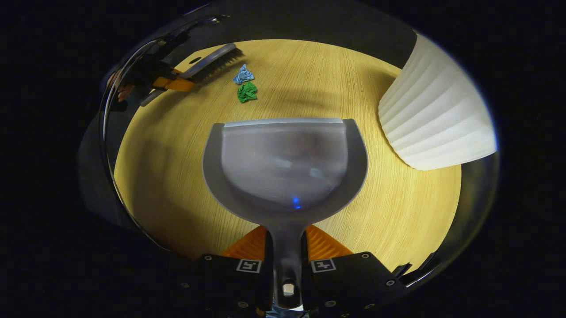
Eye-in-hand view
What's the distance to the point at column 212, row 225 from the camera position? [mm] Roughly 168 millimeters from the viewpoint.
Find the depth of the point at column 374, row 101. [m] It's 0.20 meters away.
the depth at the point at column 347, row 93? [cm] About 21 centimeters from the camera.
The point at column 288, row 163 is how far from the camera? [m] Looks like 0.17 meters.
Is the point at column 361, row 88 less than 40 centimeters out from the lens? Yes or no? yes
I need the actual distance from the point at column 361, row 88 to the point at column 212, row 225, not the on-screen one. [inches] It comes to 15 inches.
